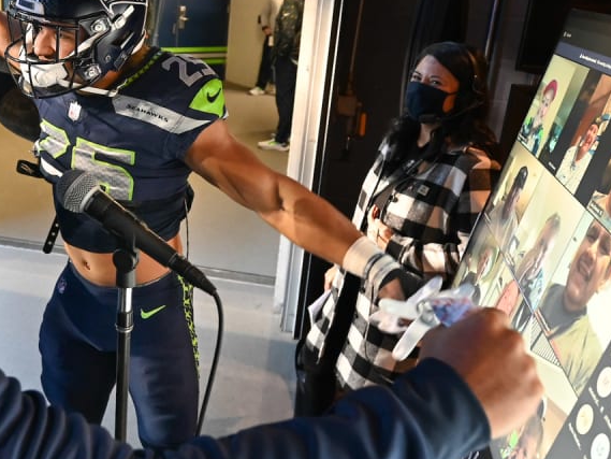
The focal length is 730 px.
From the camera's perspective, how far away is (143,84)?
1.99m

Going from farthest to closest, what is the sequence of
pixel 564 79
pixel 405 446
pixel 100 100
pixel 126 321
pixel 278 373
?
1. pixel 278 373
2. pixel 100 100
3. pixel 126 321
4. pixel 564 79
5. pixel 405 446

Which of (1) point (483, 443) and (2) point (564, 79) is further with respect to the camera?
(2) point (564, 79)

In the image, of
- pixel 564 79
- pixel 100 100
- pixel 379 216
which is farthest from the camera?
pixel 379 216

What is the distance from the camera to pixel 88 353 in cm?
218

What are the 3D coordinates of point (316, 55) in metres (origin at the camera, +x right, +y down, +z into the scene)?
(0.04, -0.83, 3.56)

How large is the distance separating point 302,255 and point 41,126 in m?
1.86

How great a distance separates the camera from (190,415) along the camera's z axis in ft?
7.05

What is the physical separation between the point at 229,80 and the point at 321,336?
10.5 m

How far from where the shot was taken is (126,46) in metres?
1.95

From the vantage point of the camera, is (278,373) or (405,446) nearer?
(405,446)

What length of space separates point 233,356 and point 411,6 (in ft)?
6.13

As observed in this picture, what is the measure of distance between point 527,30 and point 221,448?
275 centimetres

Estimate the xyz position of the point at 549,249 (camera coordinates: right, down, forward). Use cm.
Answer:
(34, 3, 113)

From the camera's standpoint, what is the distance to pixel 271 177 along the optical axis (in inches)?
72.1

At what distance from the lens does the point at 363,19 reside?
3425 millimetres

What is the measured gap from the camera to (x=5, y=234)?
16.0 ft

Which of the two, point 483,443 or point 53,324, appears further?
point 53,324

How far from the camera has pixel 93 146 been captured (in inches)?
79.6

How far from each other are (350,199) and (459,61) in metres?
1.31

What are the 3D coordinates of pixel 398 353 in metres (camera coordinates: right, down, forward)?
(0.12, 0.16, 0.98)

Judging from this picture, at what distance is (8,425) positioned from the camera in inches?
28.0

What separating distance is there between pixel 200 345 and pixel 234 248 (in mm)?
1372
